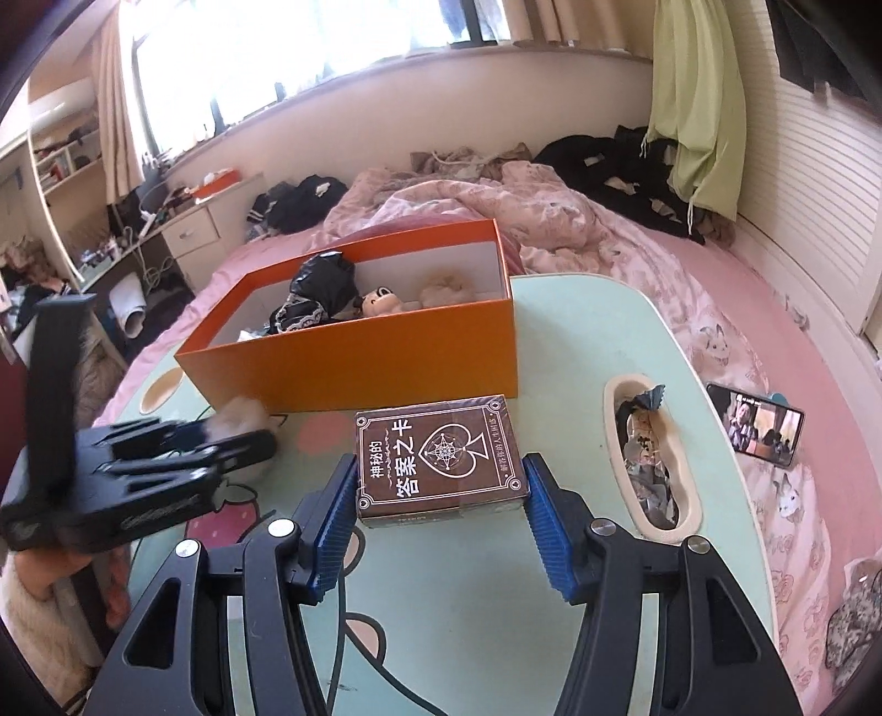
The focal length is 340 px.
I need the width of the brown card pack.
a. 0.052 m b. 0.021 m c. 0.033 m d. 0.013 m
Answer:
a
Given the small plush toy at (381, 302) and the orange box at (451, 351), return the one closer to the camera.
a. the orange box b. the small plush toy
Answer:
a
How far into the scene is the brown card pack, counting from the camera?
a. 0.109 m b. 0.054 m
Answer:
a
